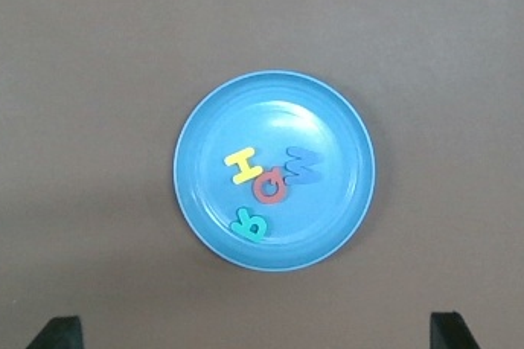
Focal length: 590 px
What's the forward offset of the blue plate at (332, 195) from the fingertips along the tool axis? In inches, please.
Roughly 16.6 inches.
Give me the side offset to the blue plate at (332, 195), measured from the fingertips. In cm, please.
For the blue plate at (332, 195): 5.0 centimeters to the right.
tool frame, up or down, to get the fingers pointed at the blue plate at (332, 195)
For pointing at the blue plate at (332, 195), the required vertical shift in the tool frame is down.
